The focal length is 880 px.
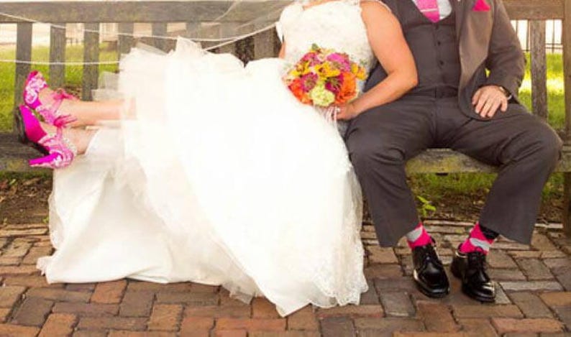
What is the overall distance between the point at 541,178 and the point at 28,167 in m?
2.51

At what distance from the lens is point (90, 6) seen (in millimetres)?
4801

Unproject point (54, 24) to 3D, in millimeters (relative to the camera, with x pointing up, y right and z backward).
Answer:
(789, -1261, -4797)

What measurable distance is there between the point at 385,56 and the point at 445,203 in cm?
178

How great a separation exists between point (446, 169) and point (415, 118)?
0.30m

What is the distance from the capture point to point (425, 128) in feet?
14.1

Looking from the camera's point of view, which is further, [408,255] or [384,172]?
[408,255]

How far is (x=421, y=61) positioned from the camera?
444cm

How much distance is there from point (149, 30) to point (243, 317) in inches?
72.0

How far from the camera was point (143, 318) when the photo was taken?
387cm

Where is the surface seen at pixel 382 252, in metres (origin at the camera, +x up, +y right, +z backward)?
(-0.45, 0.53, -4.75)

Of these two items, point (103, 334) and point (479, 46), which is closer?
point (103, 334)

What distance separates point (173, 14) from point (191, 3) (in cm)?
12

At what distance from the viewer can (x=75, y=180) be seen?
429 centimetres

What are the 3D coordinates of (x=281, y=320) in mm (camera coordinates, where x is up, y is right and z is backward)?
(-668, -17, -3873)

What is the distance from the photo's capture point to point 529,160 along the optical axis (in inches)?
159

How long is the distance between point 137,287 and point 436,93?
1757 millimetres

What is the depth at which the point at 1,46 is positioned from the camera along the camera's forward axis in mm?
4777

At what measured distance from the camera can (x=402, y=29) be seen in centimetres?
446

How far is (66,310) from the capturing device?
393cm
